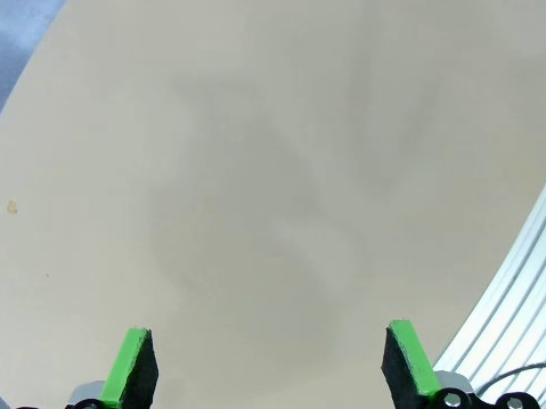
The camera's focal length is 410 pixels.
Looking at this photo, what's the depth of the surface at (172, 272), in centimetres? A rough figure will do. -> Close to 41 cm.
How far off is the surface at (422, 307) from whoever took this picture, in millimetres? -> 364 mm from the camera.
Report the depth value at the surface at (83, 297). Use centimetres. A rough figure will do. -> The surface at (83, 297) sits about 43 cm away.
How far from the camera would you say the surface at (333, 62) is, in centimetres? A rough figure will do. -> 39 cm, roughly.
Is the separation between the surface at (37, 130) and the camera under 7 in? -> No.
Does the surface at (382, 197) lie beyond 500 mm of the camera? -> No.
